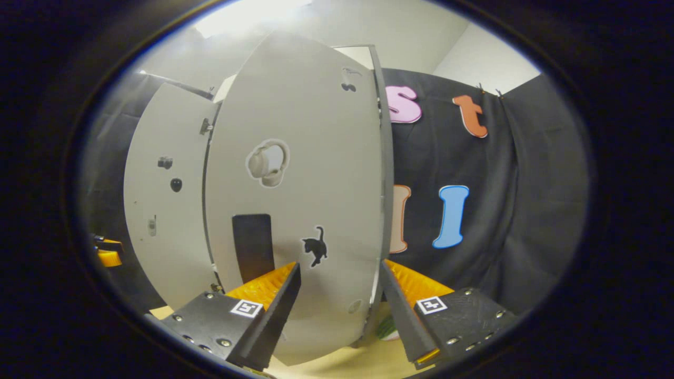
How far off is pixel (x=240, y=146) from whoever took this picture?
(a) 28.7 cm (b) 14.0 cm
(b)
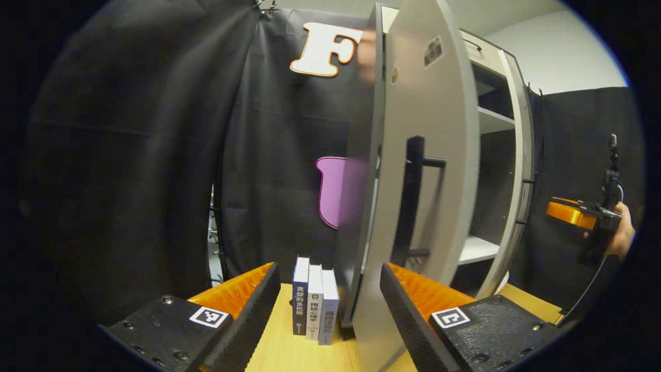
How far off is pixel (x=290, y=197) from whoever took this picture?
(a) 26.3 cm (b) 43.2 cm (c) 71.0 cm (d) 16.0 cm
(c)
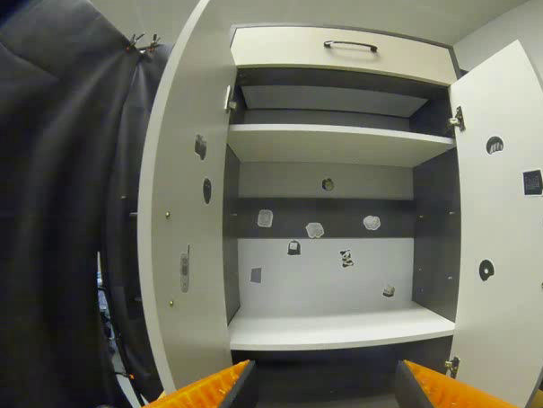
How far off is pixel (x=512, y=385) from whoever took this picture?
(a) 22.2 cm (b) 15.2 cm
(a)
